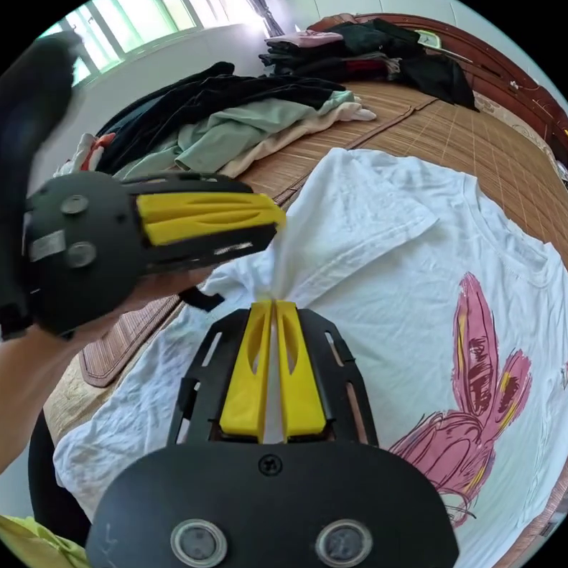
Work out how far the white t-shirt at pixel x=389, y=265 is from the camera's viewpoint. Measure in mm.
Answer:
175 mm
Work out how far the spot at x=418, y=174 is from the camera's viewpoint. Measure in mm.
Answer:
224 mm
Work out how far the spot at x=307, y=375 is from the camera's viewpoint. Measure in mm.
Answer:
72 mm
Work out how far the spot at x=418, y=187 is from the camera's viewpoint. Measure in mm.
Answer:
217 mm
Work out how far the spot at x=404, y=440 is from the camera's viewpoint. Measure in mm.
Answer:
107 mm
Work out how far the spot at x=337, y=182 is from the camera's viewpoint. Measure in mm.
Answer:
221 mm
